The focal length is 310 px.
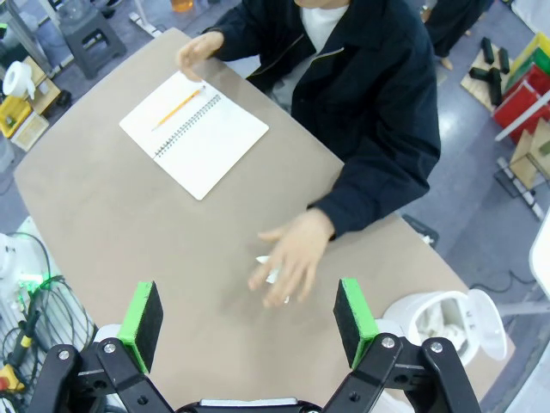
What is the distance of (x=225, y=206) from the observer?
0.60m

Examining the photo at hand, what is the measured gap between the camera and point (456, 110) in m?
1.68

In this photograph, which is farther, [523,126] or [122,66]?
[523,126]

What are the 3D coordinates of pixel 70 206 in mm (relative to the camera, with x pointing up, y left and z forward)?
(17, 460, 596)

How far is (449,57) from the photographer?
179.2cm

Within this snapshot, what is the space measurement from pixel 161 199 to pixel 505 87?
232.0cm

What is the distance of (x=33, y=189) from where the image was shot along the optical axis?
60.6 centimetres

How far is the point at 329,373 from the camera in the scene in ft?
1.70

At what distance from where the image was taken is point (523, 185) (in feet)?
4.68

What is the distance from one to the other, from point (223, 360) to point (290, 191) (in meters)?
0.34

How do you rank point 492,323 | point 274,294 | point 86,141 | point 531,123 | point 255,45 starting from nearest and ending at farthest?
1. point 492,323
2. point 274,294
3. point 86,141
4. point 255,45
5. point 531,123

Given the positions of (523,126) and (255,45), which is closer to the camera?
(255,45)

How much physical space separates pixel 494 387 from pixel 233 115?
191.8 centimetres

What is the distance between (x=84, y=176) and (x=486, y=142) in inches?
81.88

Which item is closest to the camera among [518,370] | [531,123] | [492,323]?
[492,323]

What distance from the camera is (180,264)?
568mm

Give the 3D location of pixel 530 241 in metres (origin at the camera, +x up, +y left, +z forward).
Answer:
(-0.166, -1.588, 1.477)

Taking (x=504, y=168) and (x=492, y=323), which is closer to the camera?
(x=492, y=323)

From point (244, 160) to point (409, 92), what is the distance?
34.4 cm

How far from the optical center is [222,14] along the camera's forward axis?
70.93 inches

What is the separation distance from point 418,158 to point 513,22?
10.333 feet

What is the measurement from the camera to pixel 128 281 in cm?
55.9

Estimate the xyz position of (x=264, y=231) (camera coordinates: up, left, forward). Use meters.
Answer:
(-0.031, 0.021, 0.584)
